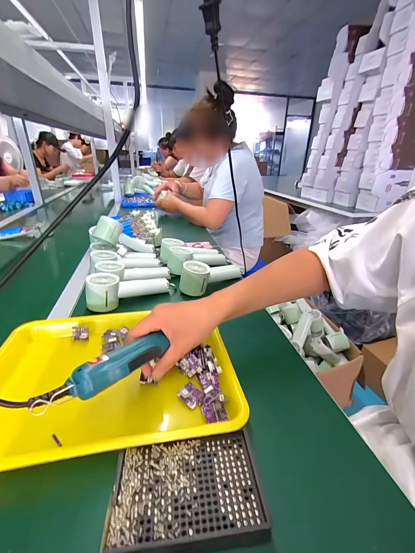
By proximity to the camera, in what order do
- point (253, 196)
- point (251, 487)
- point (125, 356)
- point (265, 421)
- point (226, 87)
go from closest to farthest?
point (251, 487) < point (125, 356) < point (265, 421) < point (226, 87) < point (253, 196)

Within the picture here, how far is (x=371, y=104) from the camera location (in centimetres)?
129.6

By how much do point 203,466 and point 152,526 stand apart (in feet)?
0.21

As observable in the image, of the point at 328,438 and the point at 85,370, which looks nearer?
the point at 85,370

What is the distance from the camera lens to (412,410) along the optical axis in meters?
0.31

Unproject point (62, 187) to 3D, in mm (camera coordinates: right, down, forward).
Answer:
(-1183, -728, 2112)

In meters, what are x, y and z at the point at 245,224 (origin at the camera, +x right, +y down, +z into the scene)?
(0.178, -0.244, 1.229)

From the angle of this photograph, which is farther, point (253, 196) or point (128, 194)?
point (128, 194)

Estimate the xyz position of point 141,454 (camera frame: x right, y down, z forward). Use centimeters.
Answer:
(-6.9, 18.6, 27.2)

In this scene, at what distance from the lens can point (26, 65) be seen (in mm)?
512

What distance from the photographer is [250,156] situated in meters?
1.14

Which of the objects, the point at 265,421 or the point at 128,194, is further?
the point at 128,194

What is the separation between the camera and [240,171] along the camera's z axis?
3.638ft

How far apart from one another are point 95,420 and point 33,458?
7.1 centimetres

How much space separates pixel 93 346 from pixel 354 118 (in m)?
1.69

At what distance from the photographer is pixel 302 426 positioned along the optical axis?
1.263 feet

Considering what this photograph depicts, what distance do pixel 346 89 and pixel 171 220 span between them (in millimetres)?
1212

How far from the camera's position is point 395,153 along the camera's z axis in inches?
48.70

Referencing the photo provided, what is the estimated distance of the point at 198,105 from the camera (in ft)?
3.27

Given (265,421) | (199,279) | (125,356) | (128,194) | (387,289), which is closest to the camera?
(125,356)

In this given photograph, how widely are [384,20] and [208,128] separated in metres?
0.96

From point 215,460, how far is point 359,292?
28.4 cm

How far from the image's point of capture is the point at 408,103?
3.721 feet
